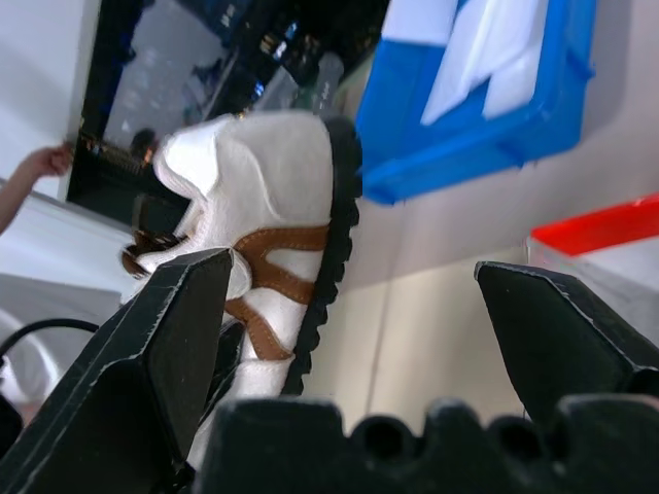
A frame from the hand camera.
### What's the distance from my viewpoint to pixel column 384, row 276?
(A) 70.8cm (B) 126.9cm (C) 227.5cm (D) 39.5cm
D

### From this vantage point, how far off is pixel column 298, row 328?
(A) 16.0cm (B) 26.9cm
A

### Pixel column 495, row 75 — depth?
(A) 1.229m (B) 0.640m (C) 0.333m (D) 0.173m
C

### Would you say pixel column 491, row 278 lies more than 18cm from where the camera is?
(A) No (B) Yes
A

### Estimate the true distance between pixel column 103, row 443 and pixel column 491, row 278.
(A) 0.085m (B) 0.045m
A

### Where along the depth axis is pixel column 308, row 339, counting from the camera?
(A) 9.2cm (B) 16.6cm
B

